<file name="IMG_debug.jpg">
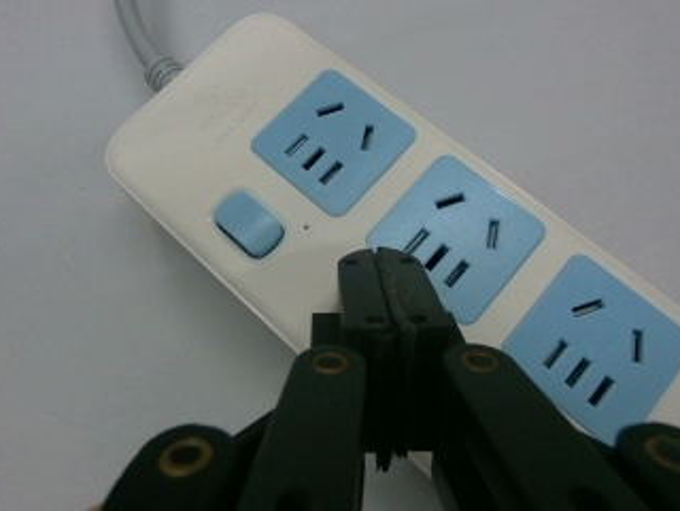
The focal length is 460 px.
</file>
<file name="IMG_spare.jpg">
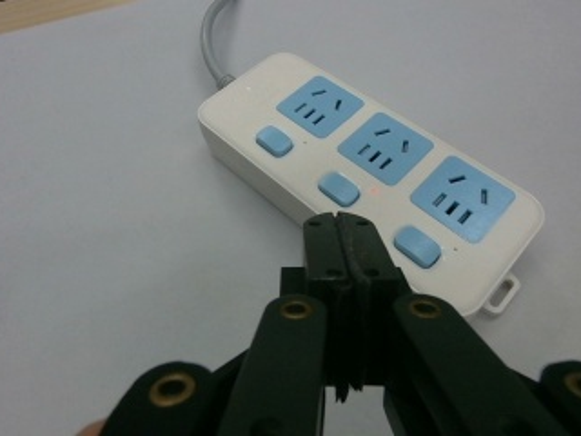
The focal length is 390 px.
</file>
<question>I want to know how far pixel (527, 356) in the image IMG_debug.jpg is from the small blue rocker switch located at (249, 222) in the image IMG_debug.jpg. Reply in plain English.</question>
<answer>The real-world distance between pixel (527, 356) in the image IMG_debug.jpg and the small blue rocker switch located at (249, 222) in the image IMG_debug.jpg is approximately 0.076 m.</answer>
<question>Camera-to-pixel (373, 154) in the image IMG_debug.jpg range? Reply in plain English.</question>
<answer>From the lens, pixel (373, 154) in the image IMG_debug.jpg is about 0.125 m away.</answer>
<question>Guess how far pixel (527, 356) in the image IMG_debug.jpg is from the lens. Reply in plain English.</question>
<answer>The z-distance from the camera to pixel (527, 356) in the image IMG_debug.jpg is 0.109 m.</answer>
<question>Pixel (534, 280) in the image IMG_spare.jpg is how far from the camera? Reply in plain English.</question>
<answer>Pixel (534, 280) in the image IMG_spare.jpg lies at roughly 0.177 m from the camera.</answer>
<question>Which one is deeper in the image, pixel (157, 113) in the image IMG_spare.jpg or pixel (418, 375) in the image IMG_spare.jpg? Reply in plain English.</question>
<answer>Out of pixel (418, 375) in the image IMG_spare.jpg and pixel (157, 113) in the image IMG_spare.jpg, the one further from the camera is pixel (157, 113) in the image IMG_spare.jpg.</answer>
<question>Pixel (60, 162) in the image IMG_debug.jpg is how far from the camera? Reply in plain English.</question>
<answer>Pixel (60, 162) in the image IMG_debug.jpg is at a depth of 0.161 m.</answer>
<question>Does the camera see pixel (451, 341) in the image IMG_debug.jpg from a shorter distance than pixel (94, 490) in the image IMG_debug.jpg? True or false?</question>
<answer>True</answer>
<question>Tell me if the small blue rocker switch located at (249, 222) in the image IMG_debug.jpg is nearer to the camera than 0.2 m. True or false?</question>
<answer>True</answer>
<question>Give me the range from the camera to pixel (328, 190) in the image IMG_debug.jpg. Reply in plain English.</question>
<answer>The distance between the lens and pixel (328, 190) in the image IMG_debug.jpg is 0.122 m.</answer>
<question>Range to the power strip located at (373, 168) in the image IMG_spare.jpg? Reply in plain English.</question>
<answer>Seen from the camera, the power strip located at (373, 168) in the image IMG_spare.jpg lies at a depth of 0.180 m.</answer>
